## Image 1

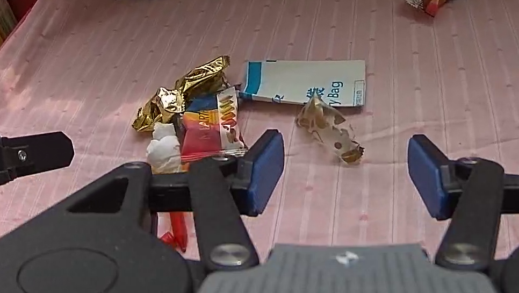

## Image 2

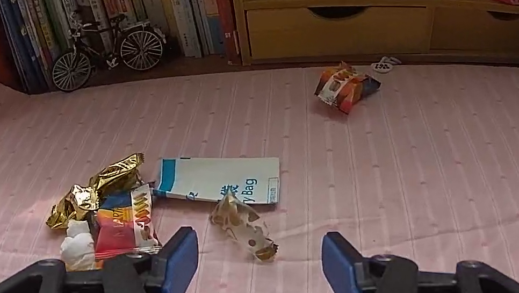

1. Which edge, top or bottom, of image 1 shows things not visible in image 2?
bottom
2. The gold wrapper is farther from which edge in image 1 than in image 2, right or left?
left
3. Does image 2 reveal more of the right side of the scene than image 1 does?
yes
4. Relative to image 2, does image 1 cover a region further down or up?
down
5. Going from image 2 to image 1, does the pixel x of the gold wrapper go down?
no
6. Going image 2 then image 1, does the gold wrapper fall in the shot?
no
